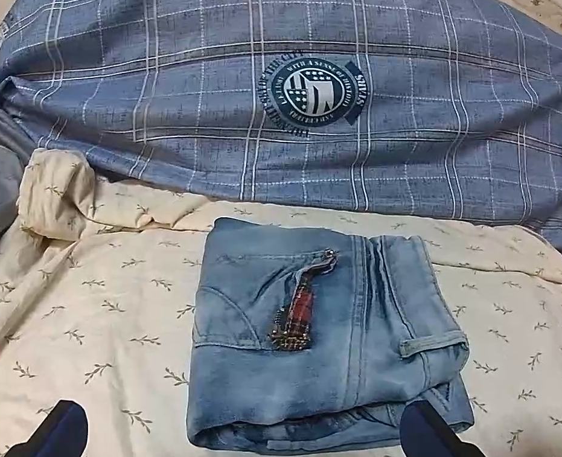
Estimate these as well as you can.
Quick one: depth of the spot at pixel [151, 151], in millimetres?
496
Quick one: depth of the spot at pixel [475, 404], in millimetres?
267
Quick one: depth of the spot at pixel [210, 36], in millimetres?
503
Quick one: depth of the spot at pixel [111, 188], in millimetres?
482
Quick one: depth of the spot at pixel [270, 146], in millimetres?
528
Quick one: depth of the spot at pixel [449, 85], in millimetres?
536
